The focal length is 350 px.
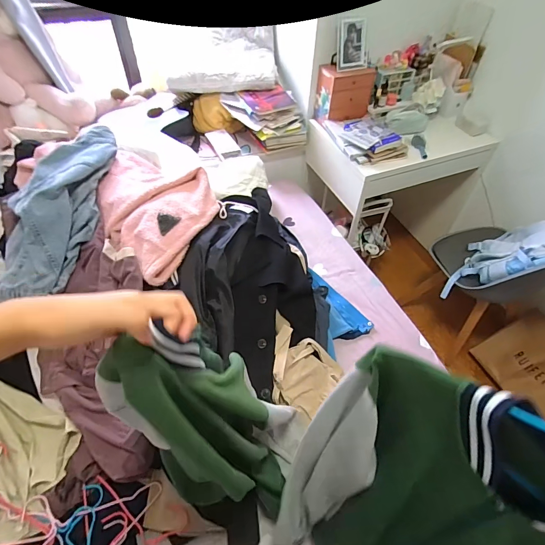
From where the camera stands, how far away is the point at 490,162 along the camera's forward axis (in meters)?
1.712

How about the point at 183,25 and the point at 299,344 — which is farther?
the point at 183,25

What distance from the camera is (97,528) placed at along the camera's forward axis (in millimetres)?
811

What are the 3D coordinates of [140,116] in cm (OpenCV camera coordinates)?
(-61.5, -72.3, 161.8)

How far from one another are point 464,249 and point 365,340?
0.706 m

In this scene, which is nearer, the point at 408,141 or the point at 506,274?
the point at 506,274

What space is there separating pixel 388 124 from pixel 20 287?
4.807ft

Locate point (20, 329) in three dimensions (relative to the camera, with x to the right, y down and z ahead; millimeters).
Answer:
(-177, 40, 245)

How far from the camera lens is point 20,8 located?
1.389 metres

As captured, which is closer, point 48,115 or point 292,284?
point 292,284

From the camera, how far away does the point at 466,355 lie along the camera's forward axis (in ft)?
5.384

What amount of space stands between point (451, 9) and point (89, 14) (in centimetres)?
163.6

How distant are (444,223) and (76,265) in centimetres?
191.1

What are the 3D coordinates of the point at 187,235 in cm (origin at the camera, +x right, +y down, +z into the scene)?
(-25.2, -11.1, 103.6)

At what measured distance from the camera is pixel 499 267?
4.385 ft

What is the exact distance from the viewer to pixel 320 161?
170.3cm

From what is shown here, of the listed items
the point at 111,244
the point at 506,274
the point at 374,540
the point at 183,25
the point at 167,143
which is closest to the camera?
the point at 374,540

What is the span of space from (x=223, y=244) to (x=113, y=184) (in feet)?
1.391

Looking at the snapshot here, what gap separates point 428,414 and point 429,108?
1590 mm

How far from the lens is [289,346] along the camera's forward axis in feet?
3.453

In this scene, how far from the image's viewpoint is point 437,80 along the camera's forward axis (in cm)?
157.7

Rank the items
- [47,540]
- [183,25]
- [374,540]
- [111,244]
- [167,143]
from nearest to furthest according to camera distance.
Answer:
[374,540] → [47,540] → [111,244] → [167,143] → [183,25]

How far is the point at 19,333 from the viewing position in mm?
247
